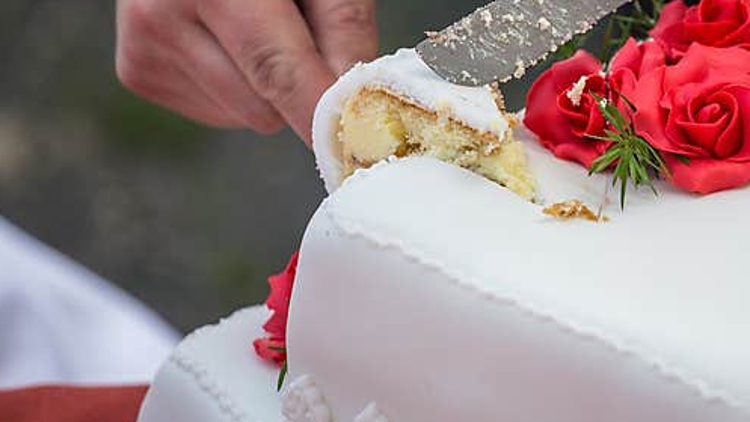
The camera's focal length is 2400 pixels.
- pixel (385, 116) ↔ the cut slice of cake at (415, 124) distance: 0.4 inches
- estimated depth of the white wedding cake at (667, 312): 28.1 inches
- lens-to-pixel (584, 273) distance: 28.9 inches
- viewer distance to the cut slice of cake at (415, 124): 31.5 inches
